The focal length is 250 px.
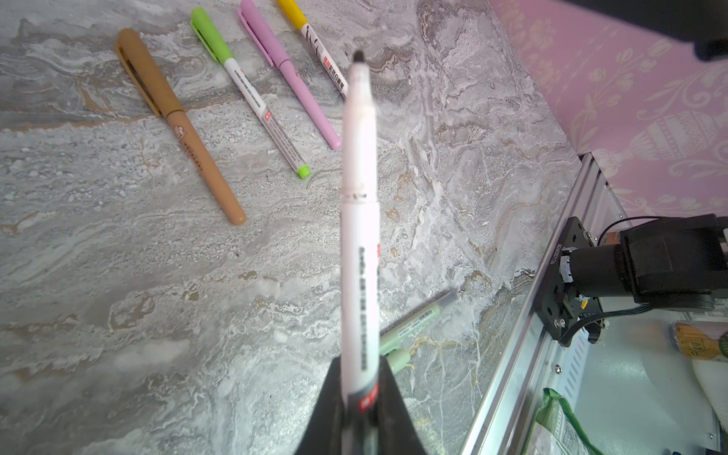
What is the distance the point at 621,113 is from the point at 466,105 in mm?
365

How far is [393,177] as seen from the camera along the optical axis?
0.262 m

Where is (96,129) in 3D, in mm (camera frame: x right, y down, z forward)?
(-163, -54, 156)

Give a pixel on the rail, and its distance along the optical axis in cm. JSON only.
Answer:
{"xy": [512, 374], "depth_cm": 27.9}

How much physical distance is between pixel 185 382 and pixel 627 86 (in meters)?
0.726

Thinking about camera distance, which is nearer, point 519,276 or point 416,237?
point 416,237

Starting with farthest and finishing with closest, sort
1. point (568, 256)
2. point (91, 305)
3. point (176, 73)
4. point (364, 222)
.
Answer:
point (568, 256), point (176, 73), point (91, 305), point (364, 222)

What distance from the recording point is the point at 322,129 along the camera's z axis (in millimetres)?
228

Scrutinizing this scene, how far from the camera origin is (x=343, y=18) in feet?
0.918

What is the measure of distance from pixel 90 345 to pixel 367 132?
181mm

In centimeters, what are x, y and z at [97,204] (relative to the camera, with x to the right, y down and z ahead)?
(-15.4, -1.0, 14.9)

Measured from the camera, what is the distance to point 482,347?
10.53 inches

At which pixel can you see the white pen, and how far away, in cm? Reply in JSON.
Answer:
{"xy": [358, 236], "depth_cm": 6.2}

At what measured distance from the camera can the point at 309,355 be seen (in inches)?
7.29

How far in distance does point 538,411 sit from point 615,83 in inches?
21.31

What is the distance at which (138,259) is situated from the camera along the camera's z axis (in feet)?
0.499

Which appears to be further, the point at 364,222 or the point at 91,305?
the point at 91,305

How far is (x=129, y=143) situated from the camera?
16.3 cm

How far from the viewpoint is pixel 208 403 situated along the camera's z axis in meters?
0.152
